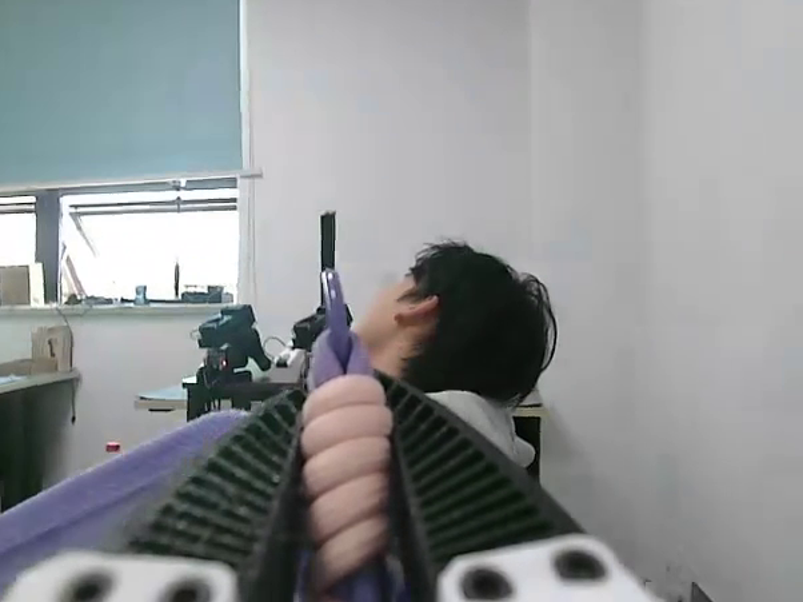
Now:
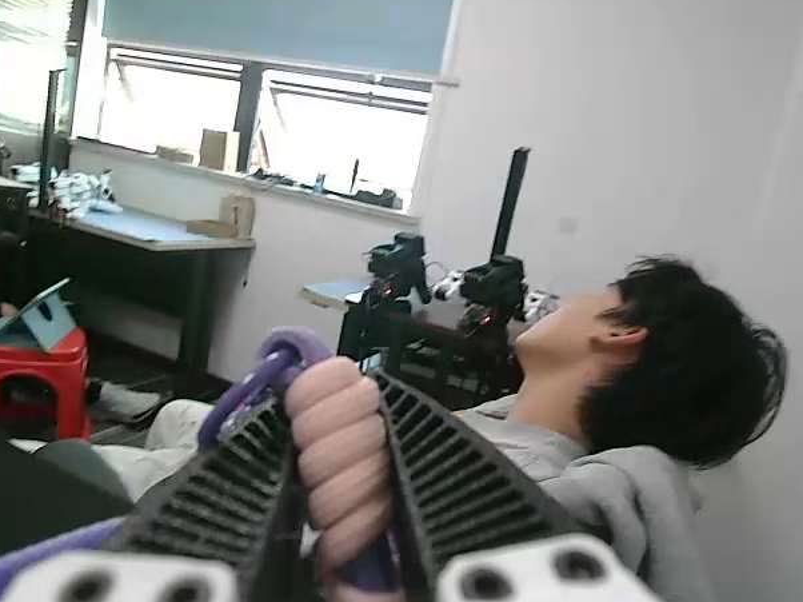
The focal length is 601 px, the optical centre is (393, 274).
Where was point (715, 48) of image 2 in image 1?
[468, 111]
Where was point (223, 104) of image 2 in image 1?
[19, 238]
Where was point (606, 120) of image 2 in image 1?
[398, 184]
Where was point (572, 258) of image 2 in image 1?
hidden
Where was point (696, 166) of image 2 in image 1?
[479, 207]
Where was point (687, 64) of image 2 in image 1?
[450, 127]
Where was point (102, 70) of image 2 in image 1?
out of view
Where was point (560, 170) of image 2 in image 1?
[371, 233]
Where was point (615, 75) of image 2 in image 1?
[396, 145]
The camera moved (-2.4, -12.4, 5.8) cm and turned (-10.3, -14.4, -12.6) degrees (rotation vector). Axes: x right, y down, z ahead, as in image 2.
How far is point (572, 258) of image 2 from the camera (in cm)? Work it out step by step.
Same point in image 1: hidden, so can't triangulate
Depth ≈ 180.5 cm
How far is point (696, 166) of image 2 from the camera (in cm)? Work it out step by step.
Same point in image 1: (479, 207)
Lens distortion: small
Without the rotation = (479, 207) rotated by (10.3, 14.4, 12.6) degrees = (675, 126)
Shift in y = 126 − 166 = -40 px
Pixels from centre = 126 − 274 = -148 px
Depth = (focal length × move down − pixels from centre × move ahead) ÷ shift = (601 × (-12.4) − (-148) × 5.8) ÷ (-40) = (-7452.4 − (-858.4)) ÷ (-40) = -6594 ÷ (-40) = 164.8 cm
